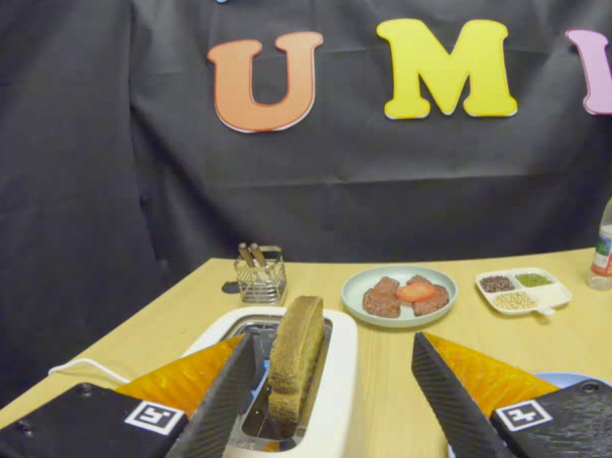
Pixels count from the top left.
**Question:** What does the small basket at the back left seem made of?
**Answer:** Metal wire

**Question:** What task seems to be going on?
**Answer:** Handling bread at a toaster

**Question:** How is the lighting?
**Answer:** The scene is brightly and fairly evenly lit, with a dark backdrop behind the table.

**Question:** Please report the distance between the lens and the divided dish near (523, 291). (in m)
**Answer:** 0.468

